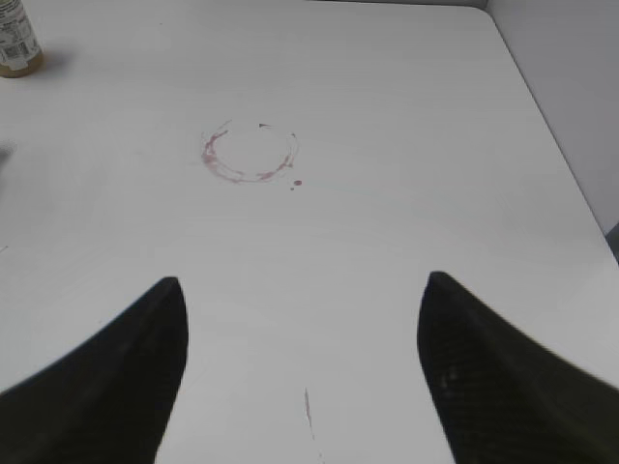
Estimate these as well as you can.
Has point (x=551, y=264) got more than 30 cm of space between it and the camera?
yes
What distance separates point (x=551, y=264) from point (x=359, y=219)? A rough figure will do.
Point (x=551, y=264) and point (x=359, y=219) are 16 cm apart.
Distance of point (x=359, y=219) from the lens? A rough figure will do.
From the viewpoint of this photo, point (x=359, y=219) is 41 cm away.
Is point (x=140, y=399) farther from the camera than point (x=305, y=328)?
no
